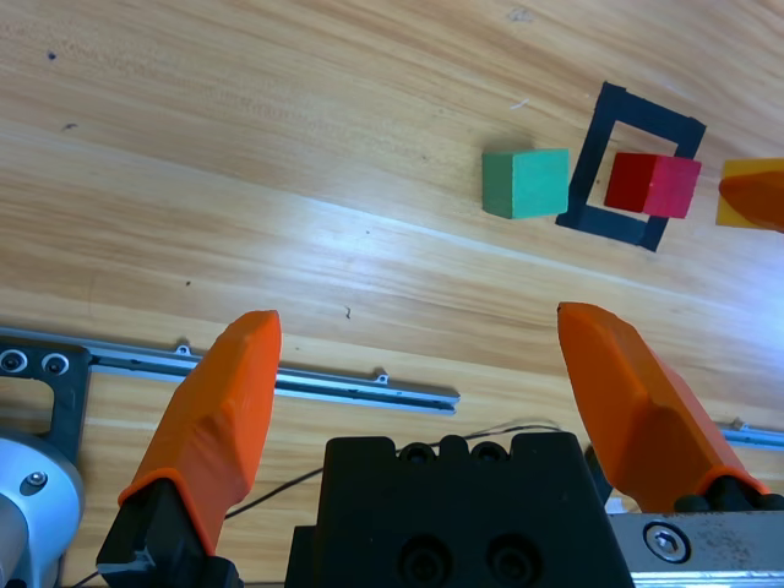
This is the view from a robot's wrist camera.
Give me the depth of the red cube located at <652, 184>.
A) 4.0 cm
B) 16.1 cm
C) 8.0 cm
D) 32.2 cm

D

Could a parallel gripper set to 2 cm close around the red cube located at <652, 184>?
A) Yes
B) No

B

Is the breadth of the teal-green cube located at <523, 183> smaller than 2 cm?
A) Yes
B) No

B

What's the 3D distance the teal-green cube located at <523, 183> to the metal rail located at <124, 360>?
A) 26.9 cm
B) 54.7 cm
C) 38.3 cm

A

